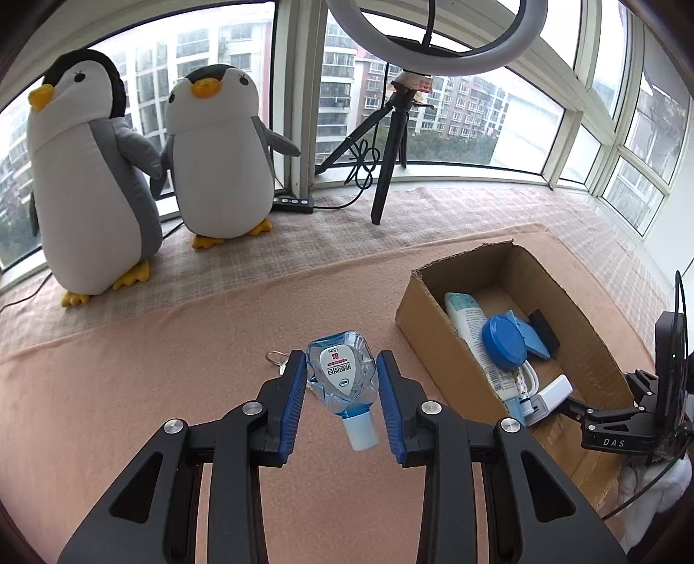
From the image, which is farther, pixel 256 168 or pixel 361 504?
pixel 256 168

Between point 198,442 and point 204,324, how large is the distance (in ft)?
0.595

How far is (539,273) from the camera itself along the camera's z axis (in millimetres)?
236

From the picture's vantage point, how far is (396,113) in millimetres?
301

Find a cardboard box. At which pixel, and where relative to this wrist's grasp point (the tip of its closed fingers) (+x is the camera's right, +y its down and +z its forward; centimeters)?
(427, 342), offset (6.8, 0.8, 7.0)

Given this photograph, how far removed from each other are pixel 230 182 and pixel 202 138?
59 millimetres

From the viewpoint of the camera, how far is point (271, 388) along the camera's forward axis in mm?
88

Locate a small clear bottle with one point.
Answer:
(342, 372)

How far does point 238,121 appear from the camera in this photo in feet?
0.702

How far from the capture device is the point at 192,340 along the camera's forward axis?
0.687 feet

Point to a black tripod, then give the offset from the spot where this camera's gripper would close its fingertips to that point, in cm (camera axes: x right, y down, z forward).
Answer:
[391, 142], offset (6.5, -22.6, 17.8)

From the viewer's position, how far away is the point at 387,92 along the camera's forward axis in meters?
0.290

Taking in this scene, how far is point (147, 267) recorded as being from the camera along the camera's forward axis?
256mm

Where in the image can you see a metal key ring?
(276,357)

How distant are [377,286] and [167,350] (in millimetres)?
216

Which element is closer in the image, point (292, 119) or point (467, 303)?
point (467, 303)

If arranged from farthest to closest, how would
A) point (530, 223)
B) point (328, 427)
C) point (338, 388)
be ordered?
point (530, 223) → point (328, 427) → point (338, 388)

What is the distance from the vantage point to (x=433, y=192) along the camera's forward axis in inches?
17.72

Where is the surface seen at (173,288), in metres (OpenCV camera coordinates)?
(-0.182, 0.000, 0.247)

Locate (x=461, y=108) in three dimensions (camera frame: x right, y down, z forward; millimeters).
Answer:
(251, -379, 425)

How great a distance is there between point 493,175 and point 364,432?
2.266ft
